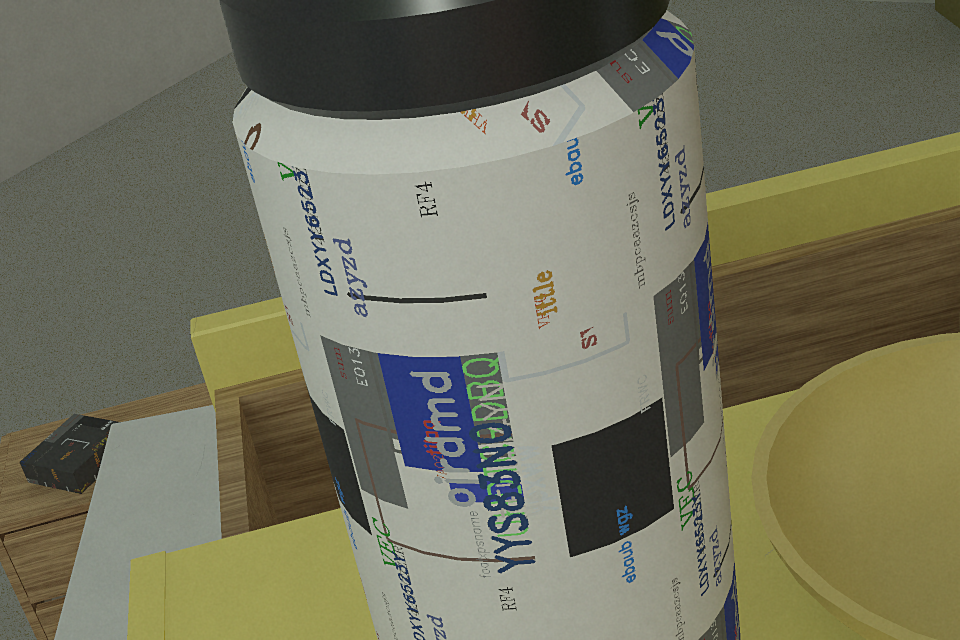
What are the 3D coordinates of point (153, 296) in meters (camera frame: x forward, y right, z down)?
(2.733, -0.693, -0.050)

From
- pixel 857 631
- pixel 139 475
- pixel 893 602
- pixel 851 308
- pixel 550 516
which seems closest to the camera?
pixel 550 516

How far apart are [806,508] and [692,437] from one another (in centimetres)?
9.4

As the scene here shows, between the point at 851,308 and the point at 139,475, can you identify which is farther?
the point at 139,475

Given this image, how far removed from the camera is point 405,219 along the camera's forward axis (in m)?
0.156

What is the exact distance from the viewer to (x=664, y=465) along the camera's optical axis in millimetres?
184

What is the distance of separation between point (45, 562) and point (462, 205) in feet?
4.155

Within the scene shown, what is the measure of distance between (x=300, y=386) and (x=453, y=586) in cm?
24.9

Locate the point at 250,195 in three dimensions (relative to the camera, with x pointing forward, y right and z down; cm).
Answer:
(309.9, -55.2, -29.9)

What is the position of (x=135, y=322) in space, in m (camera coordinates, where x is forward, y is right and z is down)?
(2.648, -0.708, 0.005)

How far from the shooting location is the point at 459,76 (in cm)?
14.9

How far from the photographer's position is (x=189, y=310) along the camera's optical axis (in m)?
2.654

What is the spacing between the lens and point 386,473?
18.3cm

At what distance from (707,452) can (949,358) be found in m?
0.124

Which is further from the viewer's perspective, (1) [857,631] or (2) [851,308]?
(2) [851,308]

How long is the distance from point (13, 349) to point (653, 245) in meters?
2.653

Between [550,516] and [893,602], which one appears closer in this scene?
[550,516]

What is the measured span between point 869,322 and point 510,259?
0.338 m

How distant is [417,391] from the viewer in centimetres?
17.1

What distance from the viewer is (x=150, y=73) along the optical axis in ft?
12.484

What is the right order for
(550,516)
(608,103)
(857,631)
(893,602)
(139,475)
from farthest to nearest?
(139,475), (893,602), (857,631), (550,516), (608,103)

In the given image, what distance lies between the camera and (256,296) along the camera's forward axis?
104.68 inches

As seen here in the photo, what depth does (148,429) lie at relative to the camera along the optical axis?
0.861m
